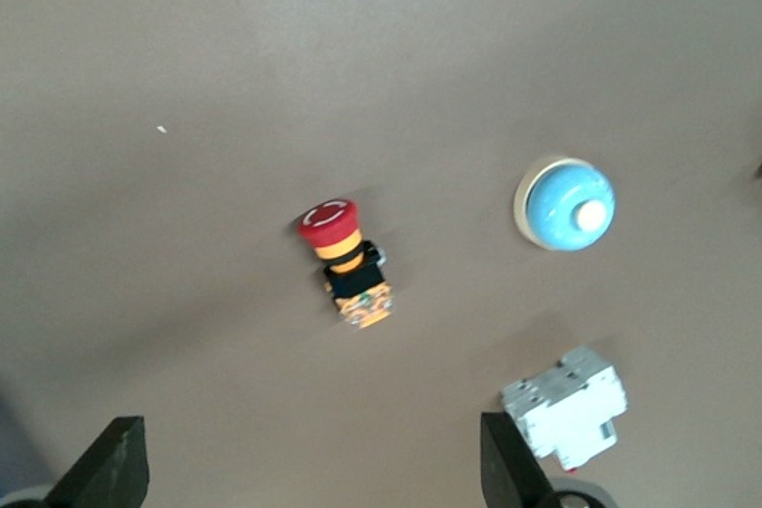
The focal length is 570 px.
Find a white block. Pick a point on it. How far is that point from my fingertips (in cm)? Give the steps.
Where the fingertips would meet: pixel (312, 424), depth ≈ 16.4 cm
White block: pixel (564, 411), depth ≈ 40.6 cm
Ahead = object depth - fingertip depth = 40.6 - 16.4 = 24.2 cm
Right of the fingertips ≈ 16.4 cm
Down from the fingertips ≈ 8.0 cm
Distance = sqrt(ahead^2 + right^2 + down^2) = sqrt(24.2^2 + 16.4^2 + 8.0^2) = 30.3 cm
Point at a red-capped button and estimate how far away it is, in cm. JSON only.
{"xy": [347, 261], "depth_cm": 34.7}
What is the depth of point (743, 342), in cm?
47.6
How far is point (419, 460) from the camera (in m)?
0.430
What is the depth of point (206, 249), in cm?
35.4
